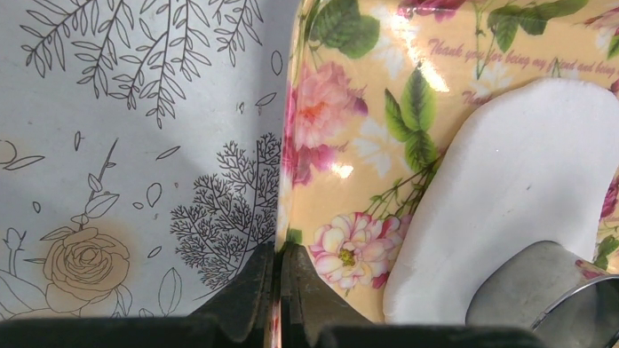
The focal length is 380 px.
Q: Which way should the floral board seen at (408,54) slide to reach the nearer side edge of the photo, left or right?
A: right
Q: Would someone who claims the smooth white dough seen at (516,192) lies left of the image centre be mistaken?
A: yes
